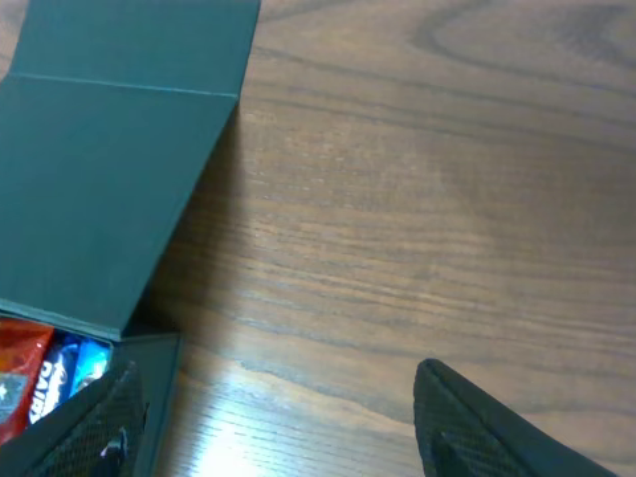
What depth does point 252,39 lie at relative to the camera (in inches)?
12.06

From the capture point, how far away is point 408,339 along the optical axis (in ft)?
0.865

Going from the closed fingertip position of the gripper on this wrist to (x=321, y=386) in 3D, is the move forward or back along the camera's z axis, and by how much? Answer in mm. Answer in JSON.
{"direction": "forward", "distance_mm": 170}

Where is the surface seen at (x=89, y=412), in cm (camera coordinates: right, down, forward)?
(-4.0, 3.1, 7.1)

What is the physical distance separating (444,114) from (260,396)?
213 millimetres

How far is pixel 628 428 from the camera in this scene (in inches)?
9.68

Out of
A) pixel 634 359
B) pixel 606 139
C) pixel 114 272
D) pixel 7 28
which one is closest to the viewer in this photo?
pixel 114 272

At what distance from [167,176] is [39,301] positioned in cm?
10.0

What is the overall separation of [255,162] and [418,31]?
14.0 centimetres

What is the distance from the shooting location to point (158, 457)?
0.876 ft

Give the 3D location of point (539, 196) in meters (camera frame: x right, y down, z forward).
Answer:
(0.131, -0.025, 0.270)

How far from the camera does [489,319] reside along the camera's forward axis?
0.261 metres

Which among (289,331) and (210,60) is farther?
(210,60)

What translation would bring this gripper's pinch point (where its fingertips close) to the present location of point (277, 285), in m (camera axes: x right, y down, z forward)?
(-0.016, -0.004, 0.182)

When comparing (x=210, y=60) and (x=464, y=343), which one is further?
(x=210, y=60)

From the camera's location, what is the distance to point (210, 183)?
292mm

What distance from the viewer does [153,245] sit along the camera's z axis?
0.226 m

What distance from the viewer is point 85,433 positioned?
70mm

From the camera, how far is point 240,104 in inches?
11.77

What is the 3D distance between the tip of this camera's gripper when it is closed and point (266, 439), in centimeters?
19.1

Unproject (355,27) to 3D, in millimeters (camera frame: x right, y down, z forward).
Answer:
(25, -146, 299)

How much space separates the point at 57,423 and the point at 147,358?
0.183 meters

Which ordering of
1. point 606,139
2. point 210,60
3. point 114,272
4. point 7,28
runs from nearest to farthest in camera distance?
point 114,272 < point 606,139 < point 210,60 < point 7,28

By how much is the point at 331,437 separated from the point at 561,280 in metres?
0.162

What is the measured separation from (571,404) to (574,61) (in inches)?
8.01

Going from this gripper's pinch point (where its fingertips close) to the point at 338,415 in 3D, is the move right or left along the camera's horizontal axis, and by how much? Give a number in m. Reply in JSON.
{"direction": "right", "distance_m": 0.022}

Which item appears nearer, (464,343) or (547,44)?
(464,343)
